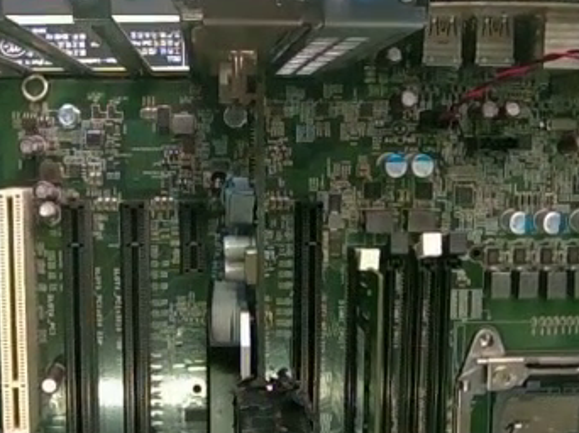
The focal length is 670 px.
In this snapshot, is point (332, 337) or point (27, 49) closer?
point (27, 49)

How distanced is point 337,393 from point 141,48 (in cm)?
14.4

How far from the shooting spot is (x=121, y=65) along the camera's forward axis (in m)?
0.20

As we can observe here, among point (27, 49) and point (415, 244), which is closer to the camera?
point (27, 49)

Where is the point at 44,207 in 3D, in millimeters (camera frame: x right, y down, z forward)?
(-83, -3, 220)

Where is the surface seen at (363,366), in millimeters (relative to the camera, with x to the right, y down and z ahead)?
(26, 55, 248)

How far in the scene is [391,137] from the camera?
0.793 feet

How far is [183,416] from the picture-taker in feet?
0.80

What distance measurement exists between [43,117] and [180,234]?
6.3 centimetres

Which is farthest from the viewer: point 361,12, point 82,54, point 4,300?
point 4,300

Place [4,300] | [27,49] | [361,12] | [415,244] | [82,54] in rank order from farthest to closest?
[415,244]
[4,300]
[82,54]
[27,49]
[361,12]

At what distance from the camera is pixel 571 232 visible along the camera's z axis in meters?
0.25

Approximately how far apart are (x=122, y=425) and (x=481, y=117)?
0.17 metres

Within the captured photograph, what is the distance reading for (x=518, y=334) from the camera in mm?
255

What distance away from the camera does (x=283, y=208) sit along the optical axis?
239mm

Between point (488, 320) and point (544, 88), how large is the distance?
0.285ft

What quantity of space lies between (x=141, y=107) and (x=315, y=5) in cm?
11.7

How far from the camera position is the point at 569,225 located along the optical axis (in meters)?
0.25

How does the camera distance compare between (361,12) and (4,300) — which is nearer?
(361,12)

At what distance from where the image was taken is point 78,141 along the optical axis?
0.23 m

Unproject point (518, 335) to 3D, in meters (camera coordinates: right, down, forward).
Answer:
(0.084, 0.044, 0.255)

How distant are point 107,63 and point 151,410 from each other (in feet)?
0.41

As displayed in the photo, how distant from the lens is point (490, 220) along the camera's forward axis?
24.9 centimetres
